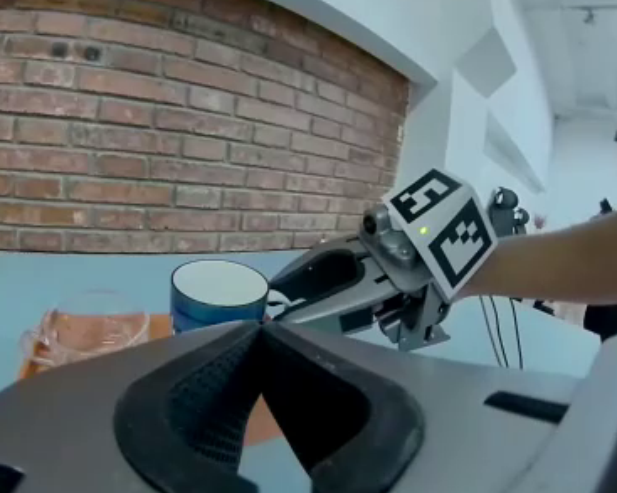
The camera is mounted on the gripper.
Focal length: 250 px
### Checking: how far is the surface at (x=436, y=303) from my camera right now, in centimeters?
21.3 centimeters

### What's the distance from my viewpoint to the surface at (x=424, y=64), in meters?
0.707 meters

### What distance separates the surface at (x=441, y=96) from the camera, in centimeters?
81.1 centimeters

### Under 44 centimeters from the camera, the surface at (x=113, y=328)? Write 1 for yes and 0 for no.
1

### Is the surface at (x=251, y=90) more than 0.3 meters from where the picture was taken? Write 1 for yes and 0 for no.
1

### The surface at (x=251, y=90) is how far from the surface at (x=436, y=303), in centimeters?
58.6 centimeters

